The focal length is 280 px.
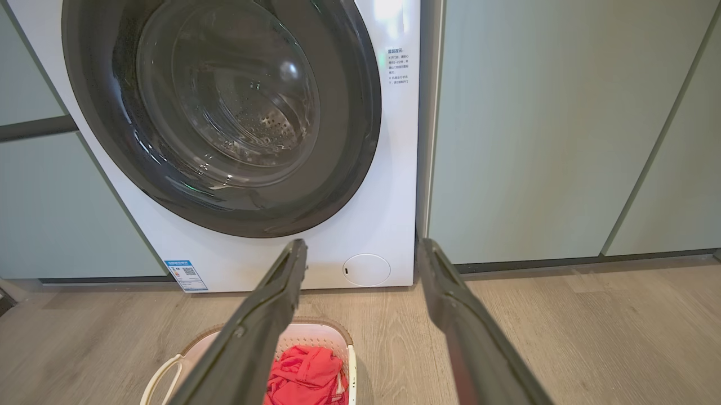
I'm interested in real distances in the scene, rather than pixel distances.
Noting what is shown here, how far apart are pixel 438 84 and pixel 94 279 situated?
39.59 inches

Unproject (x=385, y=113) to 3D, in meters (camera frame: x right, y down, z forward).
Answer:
(0.044, -0.143, 0.455)

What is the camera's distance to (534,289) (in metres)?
0.680

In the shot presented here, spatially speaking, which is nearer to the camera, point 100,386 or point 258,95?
point 258,95

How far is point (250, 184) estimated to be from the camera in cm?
53.5

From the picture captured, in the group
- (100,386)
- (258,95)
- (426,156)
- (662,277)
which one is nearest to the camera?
(258,95)

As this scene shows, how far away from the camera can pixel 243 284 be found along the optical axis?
0.706 meters

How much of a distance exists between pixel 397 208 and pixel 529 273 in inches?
17.64

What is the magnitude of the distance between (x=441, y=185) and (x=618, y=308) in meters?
0.519

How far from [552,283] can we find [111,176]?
3.370 feet

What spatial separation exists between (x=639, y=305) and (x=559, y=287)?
16.8 centimetres

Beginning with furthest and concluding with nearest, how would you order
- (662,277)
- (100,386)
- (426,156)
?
1. (662,277)
2. (100,386)
3. (426,156)

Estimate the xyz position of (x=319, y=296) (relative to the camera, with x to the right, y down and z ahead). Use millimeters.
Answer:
(-101, 248, 718)

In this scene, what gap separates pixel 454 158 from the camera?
0.515 m

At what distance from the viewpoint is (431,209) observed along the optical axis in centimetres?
57.6

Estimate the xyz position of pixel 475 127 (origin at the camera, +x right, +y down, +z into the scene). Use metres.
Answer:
(0.205, -0.130, 0.484)

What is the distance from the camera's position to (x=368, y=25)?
38.8 centimetres

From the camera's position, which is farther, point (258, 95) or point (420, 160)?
point (420, 160)

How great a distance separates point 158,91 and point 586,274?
1.035m

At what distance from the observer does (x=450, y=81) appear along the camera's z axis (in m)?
0.444

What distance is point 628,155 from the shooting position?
513mm

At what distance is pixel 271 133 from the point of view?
1.649 feet

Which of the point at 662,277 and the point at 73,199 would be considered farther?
the point at 662,277
